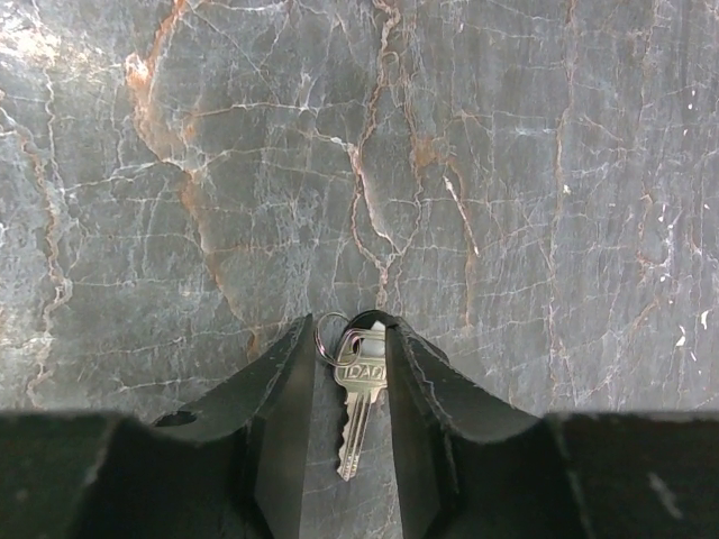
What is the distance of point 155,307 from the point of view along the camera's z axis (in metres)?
0.131

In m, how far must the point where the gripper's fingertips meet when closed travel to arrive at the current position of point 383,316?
0.019

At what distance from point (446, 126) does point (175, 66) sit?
9.2 centimetres

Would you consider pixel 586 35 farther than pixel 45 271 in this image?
Yes

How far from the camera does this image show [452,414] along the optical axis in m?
0.075

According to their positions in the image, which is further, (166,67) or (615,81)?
(615,81)

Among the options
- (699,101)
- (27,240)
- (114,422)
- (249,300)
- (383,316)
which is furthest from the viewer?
(699,101)

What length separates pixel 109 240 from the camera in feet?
0.408

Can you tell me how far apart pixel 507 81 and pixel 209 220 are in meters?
0.125

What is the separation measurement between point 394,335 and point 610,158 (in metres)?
0.159

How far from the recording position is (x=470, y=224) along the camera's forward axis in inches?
7.23

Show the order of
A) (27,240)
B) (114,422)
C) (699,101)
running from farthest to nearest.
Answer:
(699,101) > (27,240) > (114,422)

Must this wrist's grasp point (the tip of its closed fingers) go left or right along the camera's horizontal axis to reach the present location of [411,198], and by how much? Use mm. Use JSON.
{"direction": "right", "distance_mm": 22}

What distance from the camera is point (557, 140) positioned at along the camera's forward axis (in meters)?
0.203

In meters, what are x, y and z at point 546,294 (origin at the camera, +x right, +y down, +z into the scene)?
(0.080, 0.011, 0.208)

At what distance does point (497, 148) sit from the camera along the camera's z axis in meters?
0.187

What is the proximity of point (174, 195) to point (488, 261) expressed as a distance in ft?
0.385

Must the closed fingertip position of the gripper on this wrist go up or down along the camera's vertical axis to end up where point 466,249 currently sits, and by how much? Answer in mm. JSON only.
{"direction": "up", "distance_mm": 25}

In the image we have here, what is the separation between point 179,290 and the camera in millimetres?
134

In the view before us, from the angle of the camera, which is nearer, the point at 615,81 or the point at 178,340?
the point at 178,340

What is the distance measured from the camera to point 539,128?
197 mm

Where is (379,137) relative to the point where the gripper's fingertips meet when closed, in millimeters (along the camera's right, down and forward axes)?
(10, -61, 11)

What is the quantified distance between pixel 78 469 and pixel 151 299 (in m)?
0.107

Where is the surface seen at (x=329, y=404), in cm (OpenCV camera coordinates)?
(-1.0, 4.5, 16.1)

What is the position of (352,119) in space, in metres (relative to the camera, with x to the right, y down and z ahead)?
(-0.002, -0.048, 0.156)

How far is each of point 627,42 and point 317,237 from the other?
17.7 cm

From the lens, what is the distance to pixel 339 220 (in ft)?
0.513
